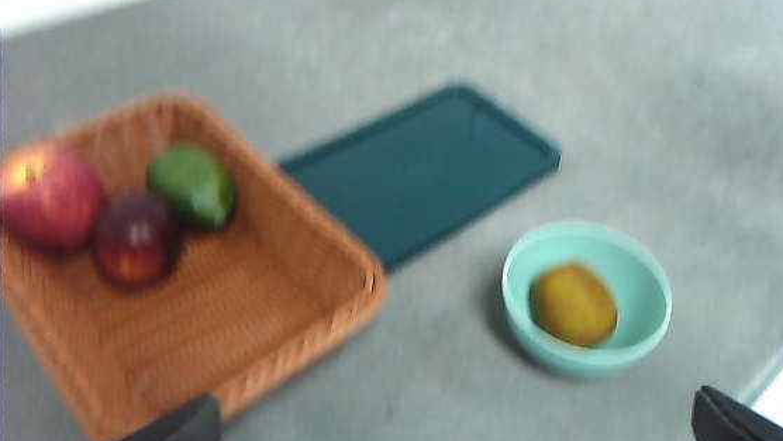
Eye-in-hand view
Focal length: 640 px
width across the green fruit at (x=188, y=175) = 1.9 in
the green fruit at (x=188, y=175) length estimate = 2.9 in
